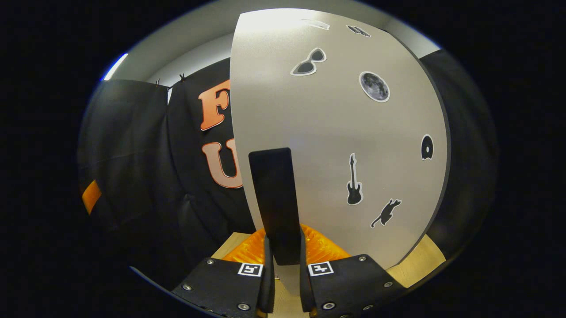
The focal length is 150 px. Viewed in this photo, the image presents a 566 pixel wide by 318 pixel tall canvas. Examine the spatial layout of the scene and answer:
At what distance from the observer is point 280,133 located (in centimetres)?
15.5

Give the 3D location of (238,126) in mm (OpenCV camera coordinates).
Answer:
(-54, -47, 155)

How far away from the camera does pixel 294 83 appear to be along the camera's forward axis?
0.471 ft

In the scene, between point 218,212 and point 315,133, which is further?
point 218,212

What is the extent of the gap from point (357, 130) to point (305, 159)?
0.245 feet

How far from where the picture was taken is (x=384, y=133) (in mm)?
145

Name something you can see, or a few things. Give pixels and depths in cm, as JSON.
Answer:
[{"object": "cabinet door", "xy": [336, 133], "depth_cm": 15.0}]

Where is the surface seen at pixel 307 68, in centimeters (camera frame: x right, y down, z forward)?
(2.9, -13.3, 13.8)

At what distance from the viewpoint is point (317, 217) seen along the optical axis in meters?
0.168

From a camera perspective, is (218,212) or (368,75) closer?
(368,75)

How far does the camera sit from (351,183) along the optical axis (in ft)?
0.519

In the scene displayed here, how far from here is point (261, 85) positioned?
14.7cm

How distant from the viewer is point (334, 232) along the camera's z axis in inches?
6.68

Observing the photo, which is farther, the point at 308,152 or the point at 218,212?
the point at 218,212

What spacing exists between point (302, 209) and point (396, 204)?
5.98 inches

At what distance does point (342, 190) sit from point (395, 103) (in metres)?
0.158

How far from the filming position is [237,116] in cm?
15.4

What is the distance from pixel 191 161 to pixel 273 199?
24.80 inches
